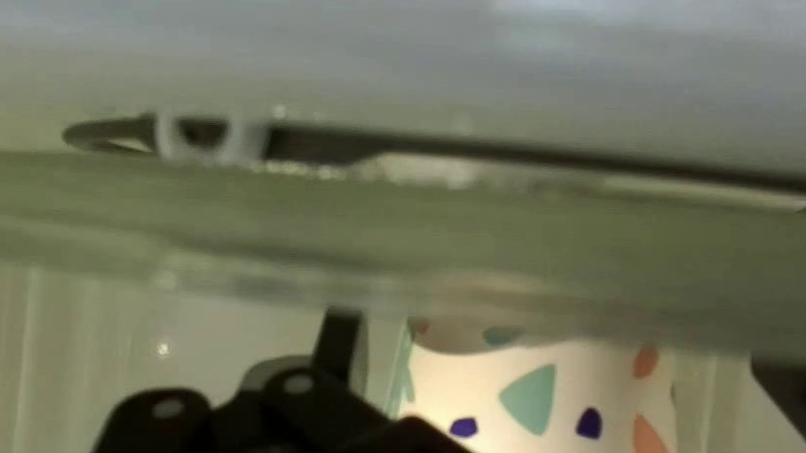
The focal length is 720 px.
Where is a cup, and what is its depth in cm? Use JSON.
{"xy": [539, 410], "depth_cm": 14.3}
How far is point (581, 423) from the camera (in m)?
0.143
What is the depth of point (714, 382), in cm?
33.8
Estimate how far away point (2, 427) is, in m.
0.283
